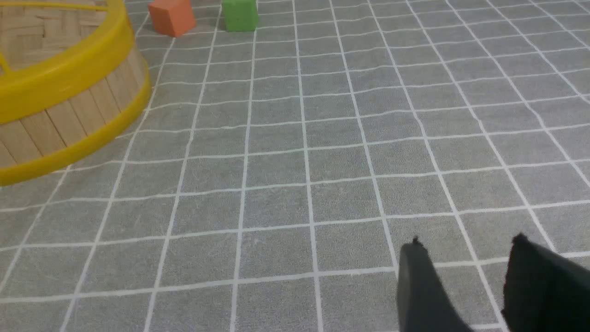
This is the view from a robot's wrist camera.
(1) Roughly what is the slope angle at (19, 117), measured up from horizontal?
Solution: 89°
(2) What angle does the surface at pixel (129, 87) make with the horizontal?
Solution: 87°
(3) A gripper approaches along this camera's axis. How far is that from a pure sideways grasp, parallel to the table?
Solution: 42°
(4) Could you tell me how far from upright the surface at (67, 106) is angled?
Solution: 0°
